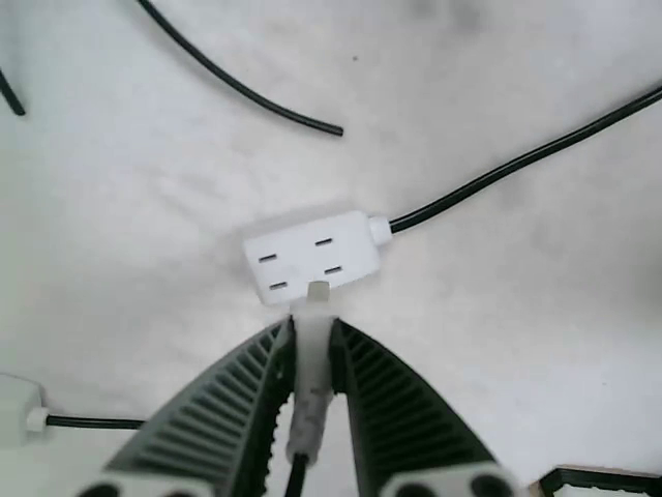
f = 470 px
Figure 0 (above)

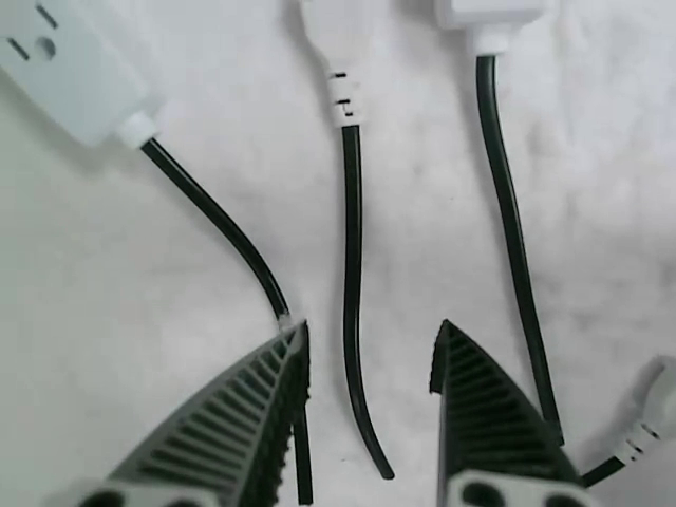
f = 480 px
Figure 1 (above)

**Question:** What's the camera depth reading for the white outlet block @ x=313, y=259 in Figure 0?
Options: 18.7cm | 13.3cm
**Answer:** 18.7cm

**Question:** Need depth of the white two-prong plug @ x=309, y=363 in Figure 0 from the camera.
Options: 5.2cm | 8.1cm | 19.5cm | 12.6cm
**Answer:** 12.6cm

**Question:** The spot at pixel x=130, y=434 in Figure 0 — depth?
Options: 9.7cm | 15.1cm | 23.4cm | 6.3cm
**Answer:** 23.4cm

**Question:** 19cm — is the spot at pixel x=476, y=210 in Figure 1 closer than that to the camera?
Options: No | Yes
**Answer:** Yes

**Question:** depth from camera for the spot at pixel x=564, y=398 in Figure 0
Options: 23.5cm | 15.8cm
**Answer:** 23.5cm

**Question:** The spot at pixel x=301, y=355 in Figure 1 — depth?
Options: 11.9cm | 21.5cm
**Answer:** 11.9cm

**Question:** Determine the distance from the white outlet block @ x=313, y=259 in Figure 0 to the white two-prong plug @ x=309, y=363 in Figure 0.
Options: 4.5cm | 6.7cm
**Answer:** 6.7cm

